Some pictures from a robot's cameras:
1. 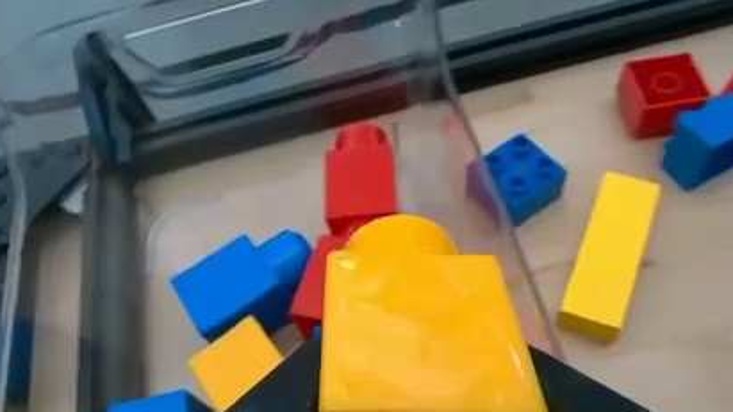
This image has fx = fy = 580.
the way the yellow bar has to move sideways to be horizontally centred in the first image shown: left.
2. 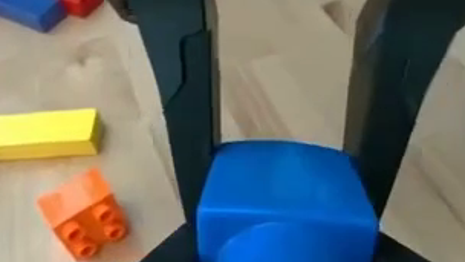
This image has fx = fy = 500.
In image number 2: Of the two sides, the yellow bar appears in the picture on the left.
